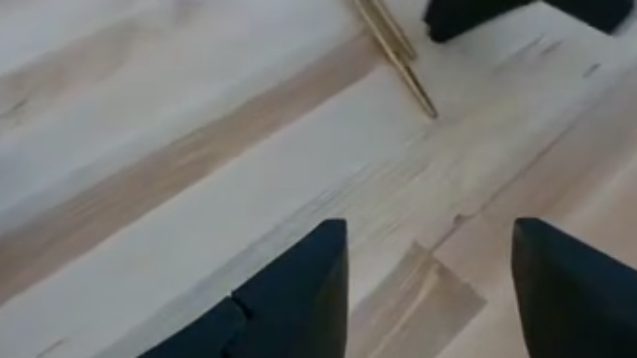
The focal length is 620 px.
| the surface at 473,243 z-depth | 10.6 in |
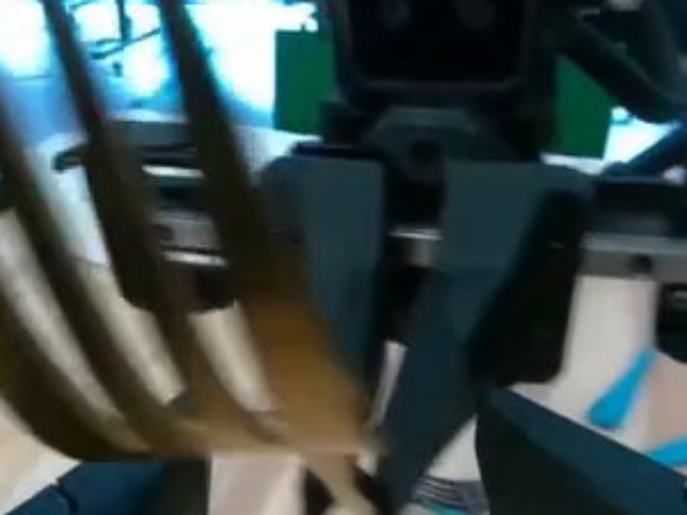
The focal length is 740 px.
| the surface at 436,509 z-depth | 14.4 in |
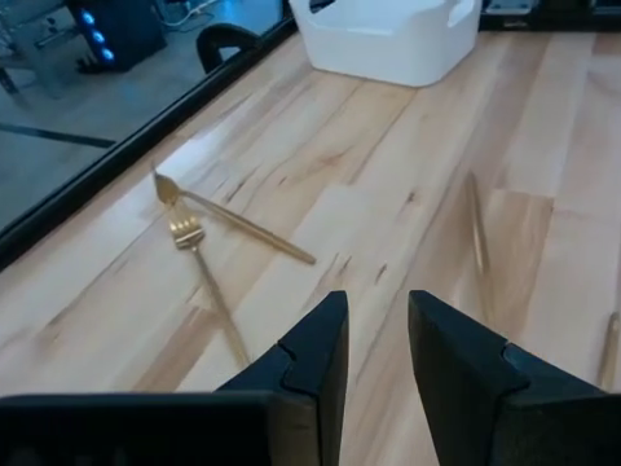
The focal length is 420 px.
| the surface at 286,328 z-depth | 10.7 in |
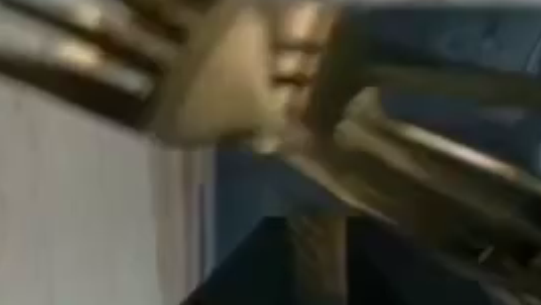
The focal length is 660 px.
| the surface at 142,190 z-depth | 8.0 in |
